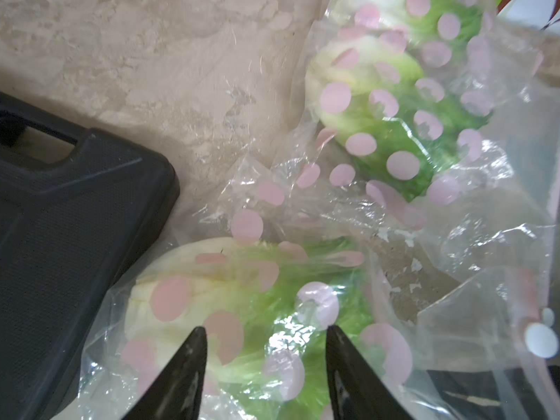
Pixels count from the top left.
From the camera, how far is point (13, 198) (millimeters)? Close to 150 mm.
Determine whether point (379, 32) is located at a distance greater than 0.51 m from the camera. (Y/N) N.
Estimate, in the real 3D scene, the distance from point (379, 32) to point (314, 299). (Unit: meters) Approximately 0.250 m.
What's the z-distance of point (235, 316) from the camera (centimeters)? It's about 14.2 cm away.
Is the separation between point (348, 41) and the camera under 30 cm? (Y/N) Y.
